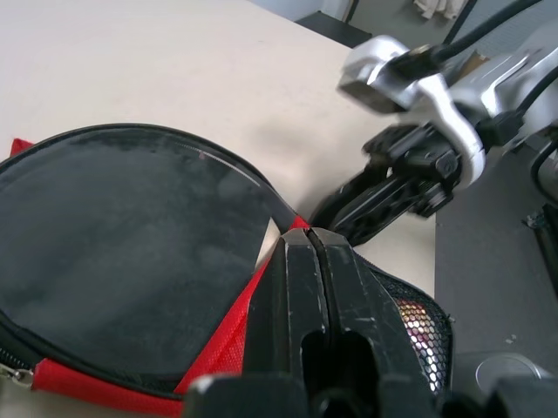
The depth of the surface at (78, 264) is sixteen centimetres.
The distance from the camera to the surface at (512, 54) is twenty-three centimetres.
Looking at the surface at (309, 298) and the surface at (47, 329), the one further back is the surface at (47, 329).
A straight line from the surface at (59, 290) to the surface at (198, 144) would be thirteen centimetres long.
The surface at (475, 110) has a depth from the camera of twenty centimetres.
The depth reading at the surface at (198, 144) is twenty-four centimetres.
